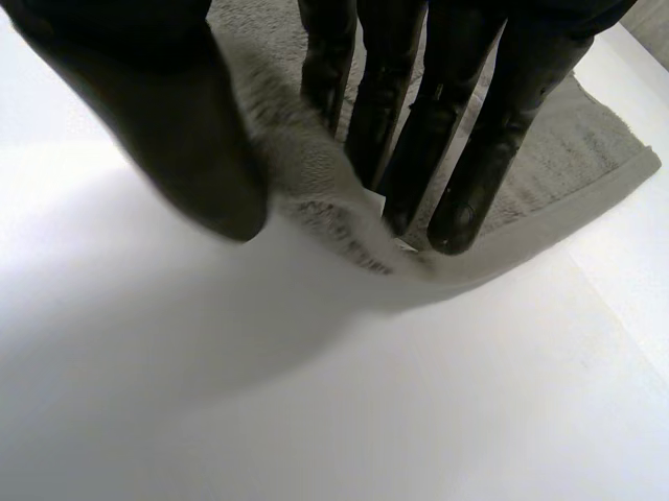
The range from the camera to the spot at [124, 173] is 15.8 centimetres.
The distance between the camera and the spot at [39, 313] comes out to 12.8 centimetres.
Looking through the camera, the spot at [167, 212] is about 15.6 centimetres away.
